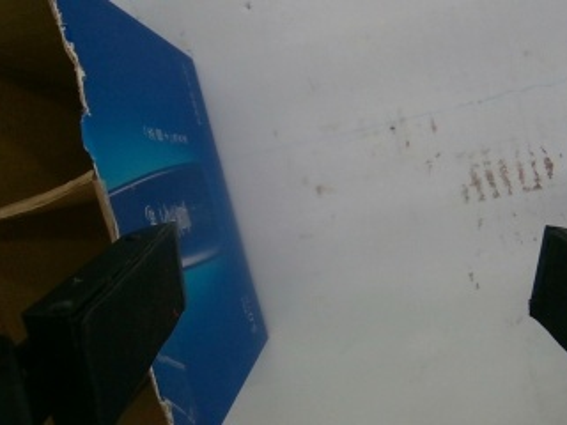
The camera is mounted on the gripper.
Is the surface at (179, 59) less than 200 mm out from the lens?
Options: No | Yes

No

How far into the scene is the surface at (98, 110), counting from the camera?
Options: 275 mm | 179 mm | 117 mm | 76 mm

179 mm

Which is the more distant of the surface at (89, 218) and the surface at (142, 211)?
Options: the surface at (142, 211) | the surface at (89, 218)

the surface at (89, 218)

